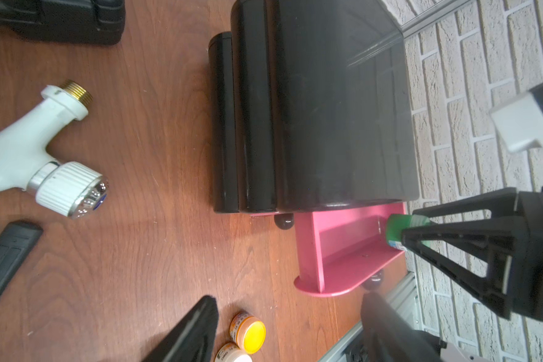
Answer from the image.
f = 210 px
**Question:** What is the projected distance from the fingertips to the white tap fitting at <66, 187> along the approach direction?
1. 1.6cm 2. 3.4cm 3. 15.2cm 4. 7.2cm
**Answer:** 4. 7.2cm

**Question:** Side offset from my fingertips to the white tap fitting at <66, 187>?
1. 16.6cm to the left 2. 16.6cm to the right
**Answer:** 1. 16.6cm to the left

